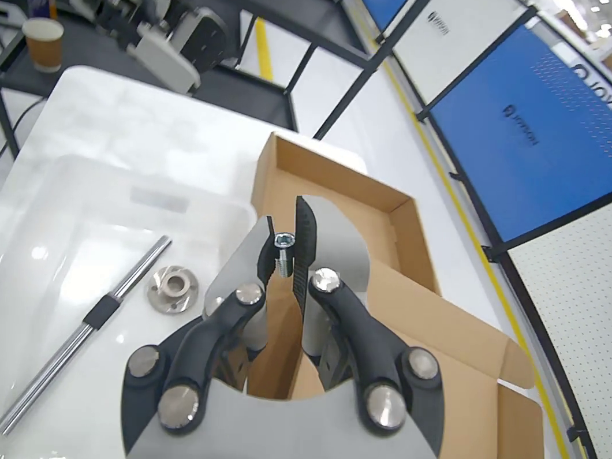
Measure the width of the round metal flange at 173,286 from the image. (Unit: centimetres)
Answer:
5.2
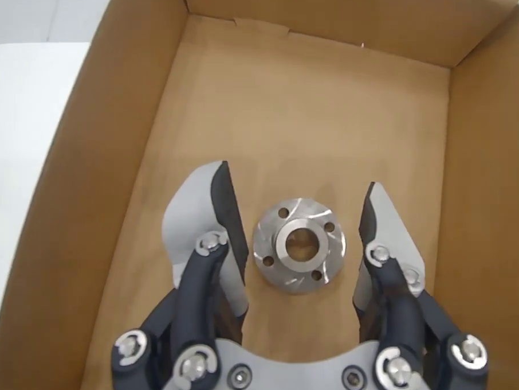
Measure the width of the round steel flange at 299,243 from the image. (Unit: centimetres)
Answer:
5.6
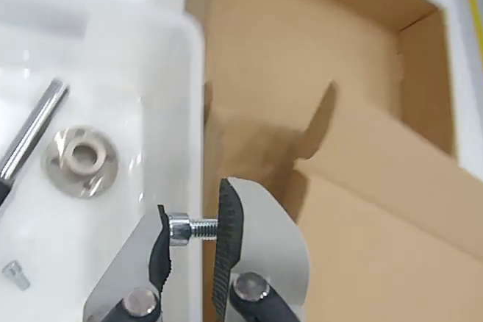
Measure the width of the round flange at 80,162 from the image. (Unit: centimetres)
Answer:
5.5
